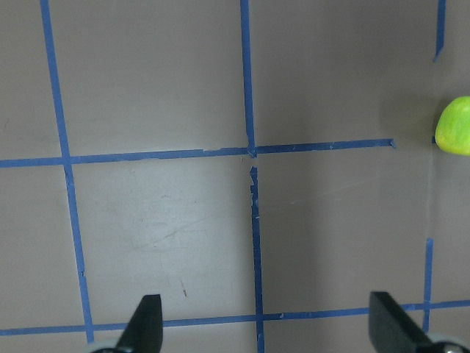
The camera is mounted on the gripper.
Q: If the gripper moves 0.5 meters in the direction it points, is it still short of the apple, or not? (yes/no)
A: no
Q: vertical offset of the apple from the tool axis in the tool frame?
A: 0.085 meters up
